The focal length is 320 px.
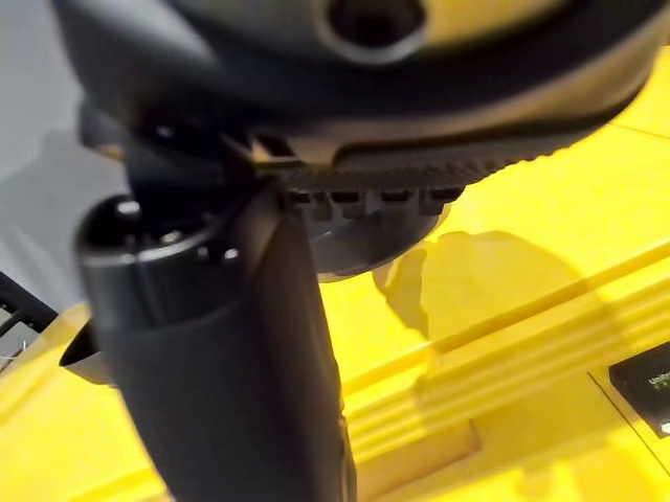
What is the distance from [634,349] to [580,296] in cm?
2.7

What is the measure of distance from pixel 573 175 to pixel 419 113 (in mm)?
199

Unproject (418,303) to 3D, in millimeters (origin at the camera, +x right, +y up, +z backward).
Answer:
(43, -26, -177)

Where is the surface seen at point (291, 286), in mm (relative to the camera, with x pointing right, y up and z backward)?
(-10, -6, -63)

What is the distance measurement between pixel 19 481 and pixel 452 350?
0.340 metres

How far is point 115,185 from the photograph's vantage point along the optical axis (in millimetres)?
850

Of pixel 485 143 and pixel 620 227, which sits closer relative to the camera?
pixel 485 143

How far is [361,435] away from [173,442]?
4.29 inches

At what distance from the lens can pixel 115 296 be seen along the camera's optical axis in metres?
0.046

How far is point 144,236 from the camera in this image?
49 millimetres

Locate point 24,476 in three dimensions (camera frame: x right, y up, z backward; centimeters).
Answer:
(-24.7, -17.1, -23.7)

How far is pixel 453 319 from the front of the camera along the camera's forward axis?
15.8 cm

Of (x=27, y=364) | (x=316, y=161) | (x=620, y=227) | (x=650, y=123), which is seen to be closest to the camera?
(x=316, y=161)

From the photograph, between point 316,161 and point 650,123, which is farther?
point 650,123

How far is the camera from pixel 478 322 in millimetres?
149

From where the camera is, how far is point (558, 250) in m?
0.159

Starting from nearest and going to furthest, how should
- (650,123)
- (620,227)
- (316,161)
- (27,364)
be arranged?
(316,161) → (620,227) → (650,123) → (27,364)

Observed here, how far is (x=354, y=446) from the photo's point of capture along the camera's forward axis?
0.140 meters

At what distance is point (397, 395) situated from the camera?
141mm

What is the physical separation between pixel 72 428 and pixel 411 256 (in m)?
0.304

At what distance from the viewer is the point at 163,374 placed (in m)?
0.049

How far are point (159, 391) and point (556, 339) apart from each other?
14.1cm

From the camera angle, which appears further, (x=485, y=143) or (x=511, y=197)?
(x=511, y=197)
